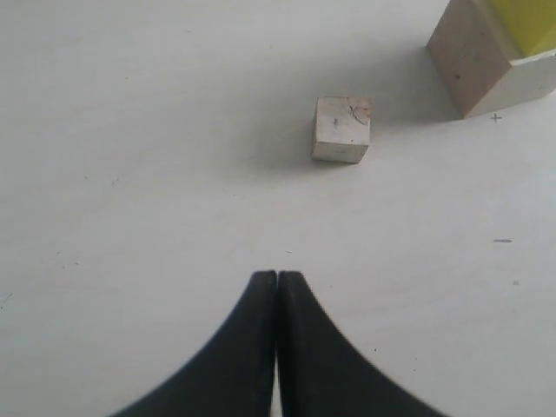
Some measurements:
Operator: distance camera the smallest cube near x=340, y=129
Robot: 31.8 centimetres.
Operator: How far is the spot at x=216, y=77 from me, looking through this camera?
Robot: 37.7 centimetres.
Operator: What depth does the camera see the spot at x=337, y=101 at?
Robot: 32.5 centimetres.
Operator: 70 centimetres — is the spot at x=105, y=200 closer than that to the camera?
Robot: Yep.
